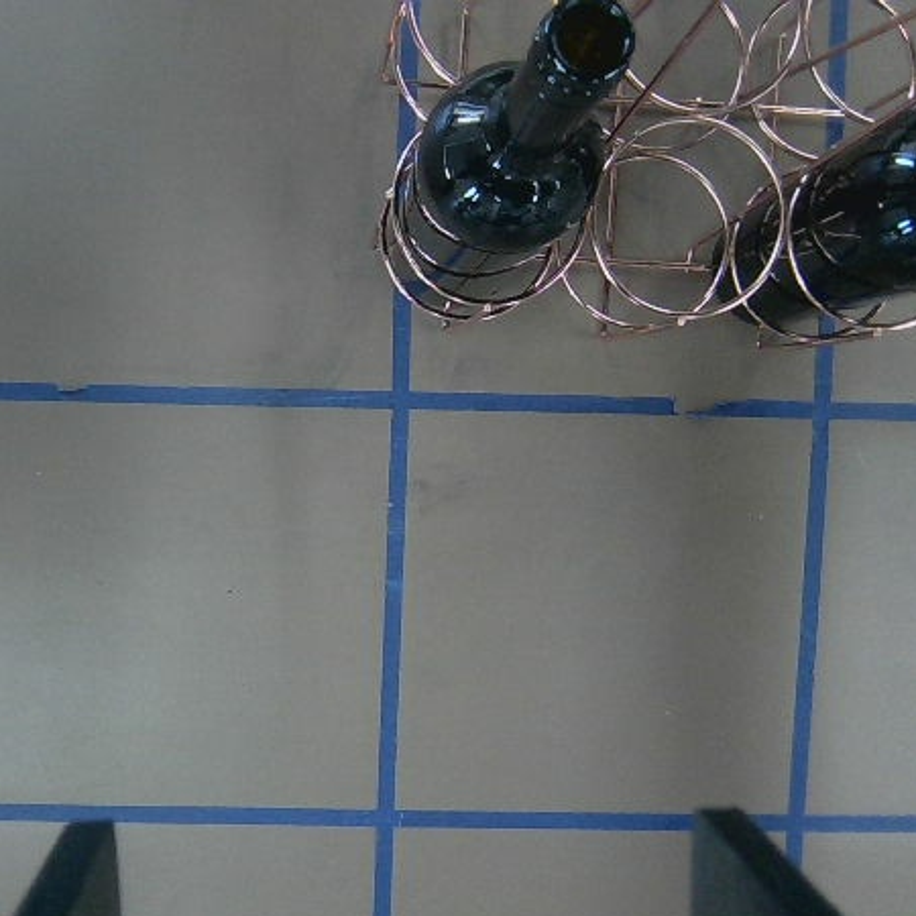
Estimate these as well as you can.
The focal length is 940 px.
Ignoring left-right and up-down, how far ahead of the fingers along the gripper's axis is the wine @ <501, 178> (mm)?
about 199 mm
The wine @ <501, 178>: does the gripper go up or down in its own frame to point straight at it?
up
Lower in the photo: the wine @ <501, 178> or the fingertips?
the fingertips
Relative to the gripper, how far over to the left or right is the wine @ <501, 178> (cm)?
5.1 cm right
